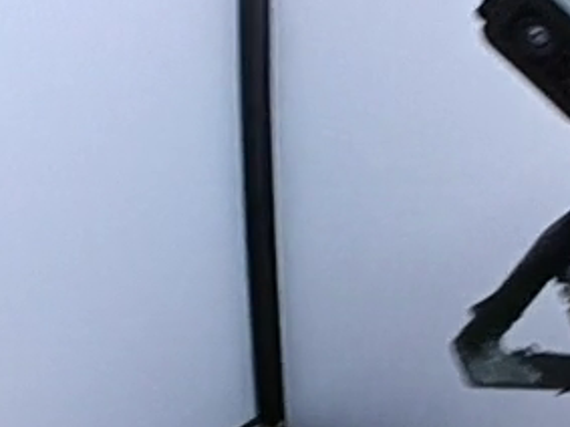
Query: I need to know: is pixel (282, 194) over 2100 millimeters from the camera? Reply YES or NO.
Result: NO.
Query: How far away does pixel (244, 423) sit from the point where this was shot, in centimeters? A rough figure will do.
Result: I'd estimate 90 centimeters.
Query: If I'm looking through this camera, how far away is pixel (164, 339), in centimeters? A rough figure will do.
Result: The camera is 77 centimeters from pixel (164, 339).
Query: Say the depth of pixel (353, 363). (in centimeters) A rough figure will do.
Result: 86 centimeters.
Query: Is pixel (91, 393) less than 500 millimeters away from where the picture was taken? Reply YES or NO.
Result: NO.
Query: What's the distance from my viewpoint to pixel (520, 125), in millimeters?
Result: 681 millimeters.
